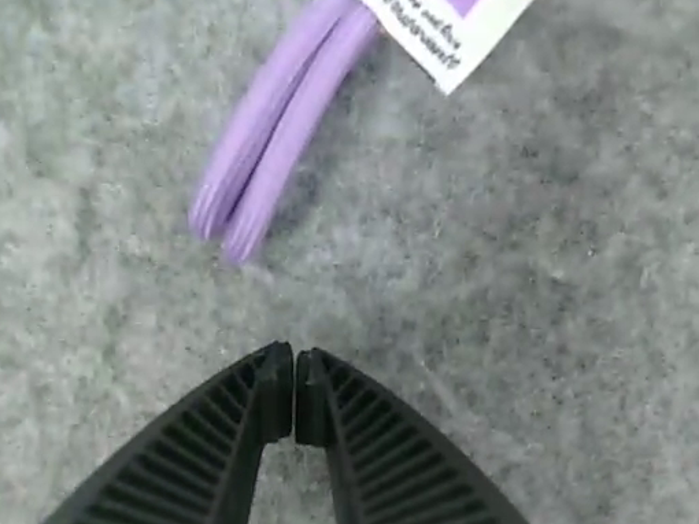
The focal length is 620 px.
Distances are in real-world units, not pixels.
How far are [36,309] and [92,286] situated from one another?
0.013 meters

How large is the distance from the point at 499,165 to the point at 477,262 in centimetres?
2.4

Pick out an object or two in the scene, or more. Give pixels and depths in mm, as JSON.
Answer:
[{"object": "purple strap", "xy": [285, 126], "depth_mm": 141}]

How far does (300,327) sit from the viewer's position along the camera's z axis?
0.140 m

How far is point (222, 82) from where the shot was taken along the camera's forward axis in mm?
146

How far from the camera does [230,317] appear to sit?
0.458 feet

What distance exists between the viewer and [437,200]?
147 mm

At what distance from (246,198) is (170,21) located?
47 millimetres

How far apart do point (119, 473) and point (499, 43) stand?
126 mm

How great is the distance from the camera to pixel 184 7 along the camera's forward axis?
147 millimetres

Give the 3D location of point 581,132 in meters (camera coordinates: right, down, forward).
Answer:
(0.057, -0.032, 0.152)

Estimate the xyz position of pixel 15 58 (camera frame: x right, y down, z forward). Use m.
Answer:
(-0.077, -0.047, 0.142)

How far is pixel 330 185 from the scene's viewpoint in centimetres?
14.5

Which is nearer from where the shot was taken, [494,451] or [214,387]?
[214,387]

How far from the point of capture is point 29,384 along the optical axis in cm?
13.4

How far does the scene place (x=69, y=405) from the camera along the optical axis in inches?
5.27

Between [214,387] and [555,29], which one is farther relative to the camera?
[555,29]
